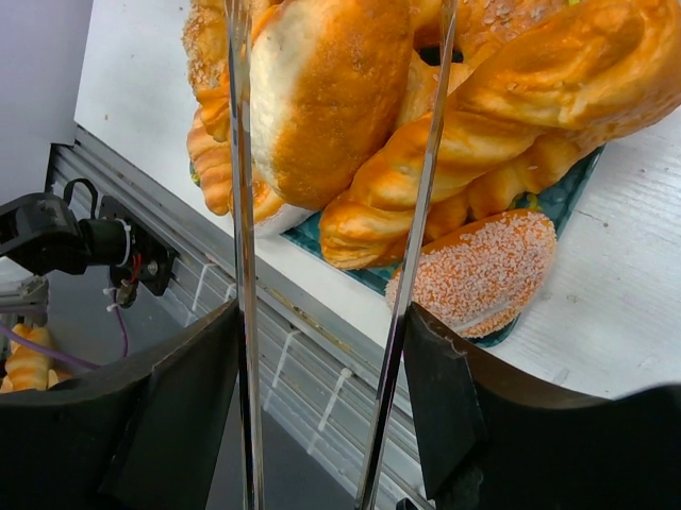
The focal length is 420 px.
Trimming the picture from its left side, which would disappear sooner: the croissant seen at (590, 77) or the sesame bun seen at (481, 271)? the sesame bun
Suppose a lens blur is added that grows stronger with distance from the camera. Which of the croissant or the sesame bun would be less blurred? the croissant
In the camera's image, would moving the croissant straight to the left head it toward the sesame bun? yes
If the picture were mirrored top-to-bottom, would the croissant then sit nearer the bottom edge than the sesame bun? yes
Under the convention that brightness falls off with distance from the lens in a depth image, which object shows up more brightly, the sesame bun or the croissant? the croissant
